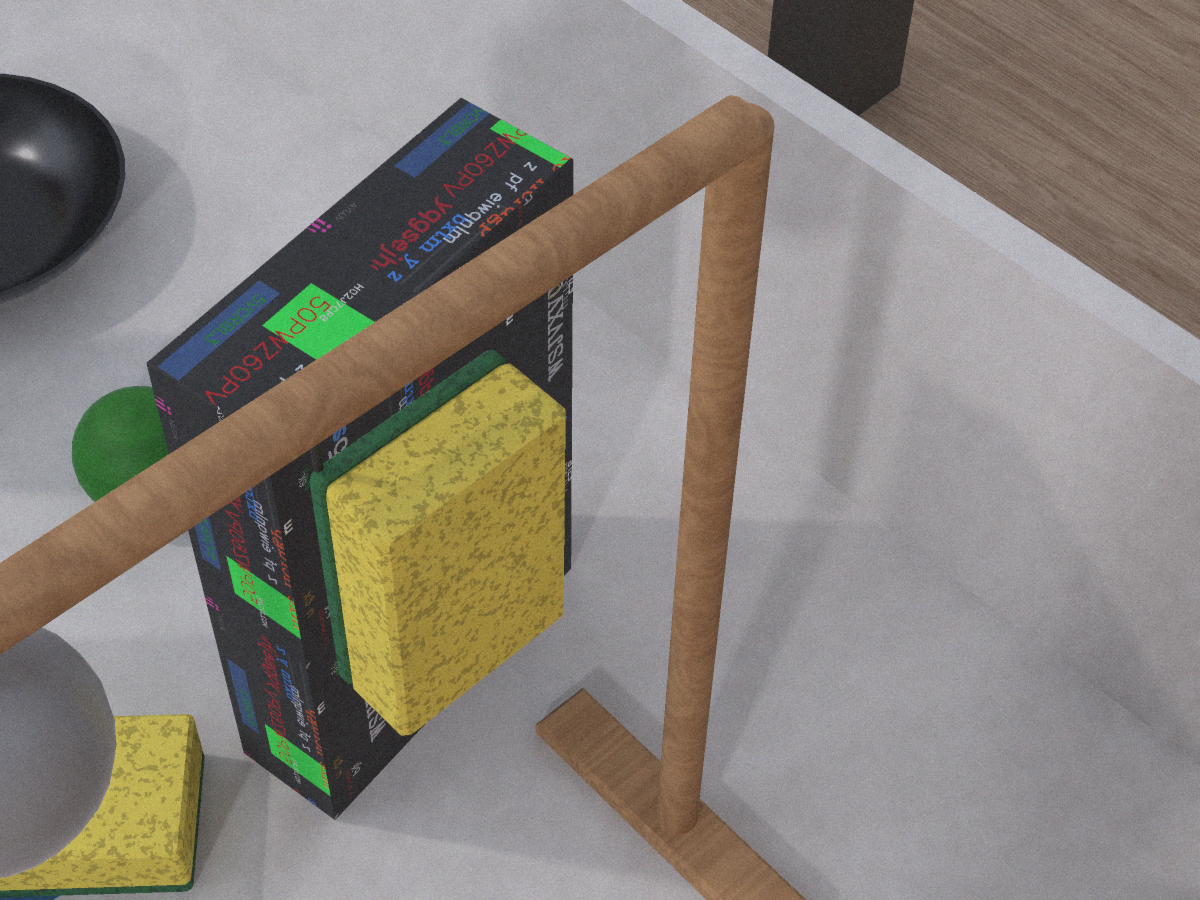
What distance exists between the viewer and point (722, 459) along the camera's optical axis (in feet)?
2.301

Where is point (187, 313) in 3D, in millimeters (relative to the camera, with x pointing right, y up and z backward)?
(-227, 75, -1125)

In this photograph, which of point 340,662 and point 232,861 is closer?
point 340,662

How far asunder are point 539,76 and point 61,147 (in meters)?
0.313

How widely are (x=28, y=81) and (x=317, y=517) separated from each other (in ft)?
2.330

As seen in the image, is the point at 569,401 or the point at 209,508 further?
the point at 569,401

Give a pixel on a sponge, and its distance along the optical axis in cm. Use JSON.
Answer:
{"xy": [444, 539], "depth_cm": 55.1}

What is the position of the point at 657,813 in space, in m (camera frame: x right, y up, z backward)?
(0.026, -0.164, -0.921)

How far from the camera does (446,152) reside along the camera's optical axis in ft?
2.621

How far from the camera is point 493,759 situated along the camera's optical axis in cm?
95.7

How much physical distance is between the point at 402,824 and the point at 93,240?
37.7 centimetres

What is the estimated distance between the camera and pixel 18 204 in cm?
116.8

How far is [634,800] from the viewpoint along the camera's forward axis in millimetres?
932

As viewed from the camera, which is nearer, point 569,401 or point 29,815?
point 29,815

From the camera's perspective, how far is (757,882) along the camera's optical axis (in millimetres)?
908

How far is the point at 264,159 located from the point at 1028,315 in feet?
1.699

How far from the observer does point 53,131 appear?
118.0cm

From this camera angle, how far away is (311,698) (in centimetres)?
85.0
